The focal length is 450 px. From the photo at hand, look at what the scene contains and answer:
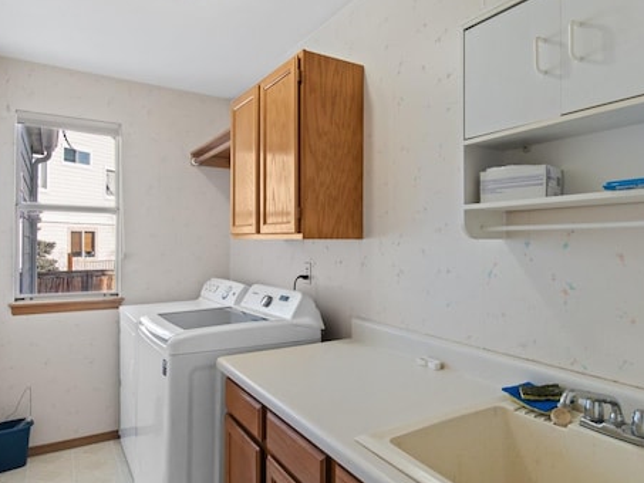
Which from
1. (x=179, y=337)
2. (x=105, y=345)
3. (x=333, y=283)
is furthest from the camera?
(x=105, y=345)

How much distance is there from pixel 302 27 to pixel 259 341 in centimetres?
165

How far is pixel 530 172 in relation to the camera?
44.6 inches

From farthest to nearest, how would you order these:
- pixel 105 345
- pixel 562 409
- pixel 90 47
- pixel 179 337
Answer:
pixel 105 345 → pixel 90 47 → pixel 179 337 → pixel 562 409

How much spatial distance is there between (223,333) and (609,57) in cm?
159

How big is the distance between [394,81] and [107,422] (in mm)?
2905

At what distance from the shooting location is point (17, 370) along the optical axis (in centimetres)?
290

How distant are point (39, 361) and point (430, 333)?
103 inches

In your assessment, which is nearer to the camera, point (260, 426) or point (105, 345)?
point (260, 426)

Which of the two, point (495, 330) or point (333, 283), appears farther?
point (333, 283)

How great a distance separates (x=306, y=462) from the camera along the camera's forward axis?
1.14 meters

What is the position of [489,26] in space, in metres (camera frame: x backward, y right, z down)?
(-1.20, 0.46, -0.59)

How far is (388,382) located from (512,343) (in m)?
0.40

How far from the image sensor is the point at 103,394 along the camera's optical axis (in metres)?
3.12

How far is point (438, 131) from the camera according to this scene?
163cm

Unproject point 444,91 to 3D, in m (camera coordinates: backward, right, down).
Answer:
(-1.61, 0.45, -0.55)

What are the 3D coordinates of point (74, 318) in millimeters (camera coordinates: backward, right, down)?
(-3057, -1645, 517)

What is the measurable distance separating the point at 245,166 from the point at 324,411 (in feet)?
5.09

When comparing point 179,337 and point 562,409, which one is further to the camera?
point 179,337

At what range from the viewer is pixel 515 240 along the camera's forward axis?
53.0 inches

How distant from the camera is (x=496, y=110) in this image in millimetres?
1178

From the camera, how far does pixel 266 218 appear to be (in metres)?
2.18

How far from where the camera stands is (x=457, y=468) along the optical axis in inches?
42.9
